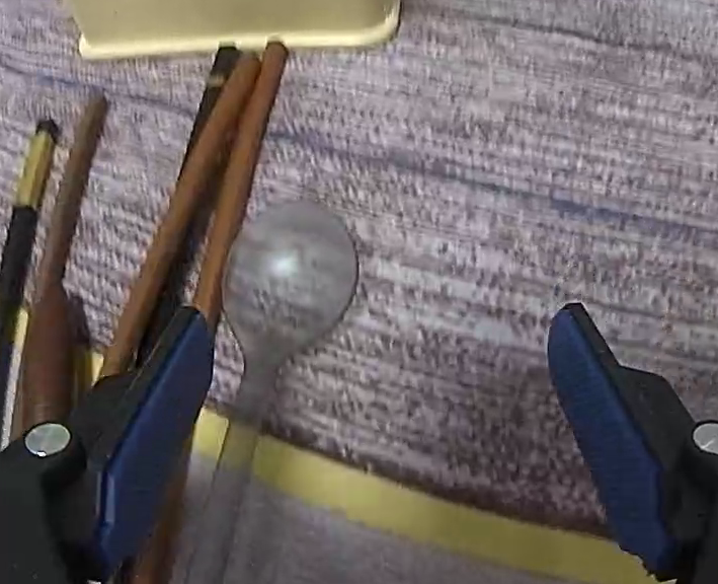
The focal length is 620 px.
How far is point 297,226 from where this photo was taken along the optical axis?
17.1 centimetres

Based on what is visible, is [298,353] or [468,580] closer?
[468,580]

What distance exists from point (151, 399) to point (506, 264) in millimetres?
98

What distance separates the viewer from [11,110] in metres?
0.215

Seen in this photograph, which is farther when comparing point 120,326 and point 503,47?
point 503,47

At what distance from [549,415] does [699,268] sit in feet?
0.189

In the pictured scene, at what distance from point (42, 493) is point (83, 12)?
202mm

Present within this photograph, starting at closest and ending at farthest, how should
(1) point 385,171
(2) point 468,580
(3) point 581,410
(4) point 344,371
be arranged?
(3) point 581,410
(2) point 468,580
(4) point 344,371
(1) point 385,171

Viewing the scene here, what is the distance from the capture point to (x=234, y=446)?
0.467 ft

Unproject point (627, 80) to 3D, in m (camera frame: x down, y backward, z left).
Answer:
(-0.067, -0.183, -0.089)

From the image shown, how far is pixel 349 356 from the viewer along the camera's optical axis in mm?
151

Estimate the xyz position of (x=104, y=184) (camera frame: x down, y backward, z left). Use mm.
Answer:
(-32, -188, 83)

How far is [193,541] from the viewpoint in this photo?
0.132m

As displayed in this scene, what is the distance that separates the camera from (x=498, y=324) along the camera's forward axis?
0.489ft

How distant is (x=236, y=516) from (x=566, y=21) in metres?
0.193

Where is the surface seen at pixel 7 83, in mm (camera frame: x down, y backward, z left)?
(-81, -225, 152)

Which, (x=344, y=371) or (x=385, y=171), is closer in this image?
(x=344, y=371)

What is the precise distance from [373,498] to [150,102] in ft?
0.503

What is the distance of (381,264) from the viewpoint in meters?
0.163

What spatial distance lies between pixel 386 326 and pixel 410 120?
7.0cm

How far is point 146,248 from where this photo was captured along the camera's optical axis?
17.4 centimetres

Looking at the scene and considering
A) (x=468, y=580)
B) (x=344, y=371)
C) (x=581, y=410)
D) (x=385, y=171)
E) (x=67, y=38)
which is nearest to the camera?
(x=581, y=410)

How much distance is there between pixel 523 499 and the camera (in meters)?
0.128
